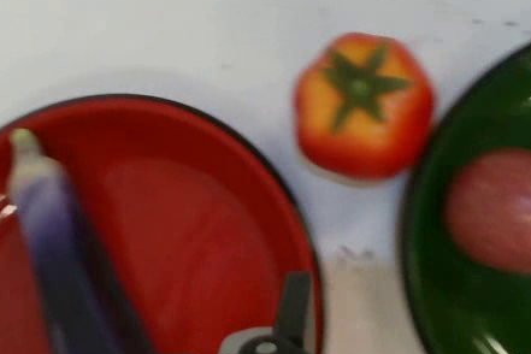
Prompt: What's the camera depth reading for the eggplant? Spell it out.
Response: Thirty-eight centimetres

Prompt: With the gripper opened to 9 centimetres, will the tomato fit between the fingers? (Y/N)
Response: Y

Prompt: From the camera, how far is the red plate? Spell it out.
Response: Forty-one centimetres

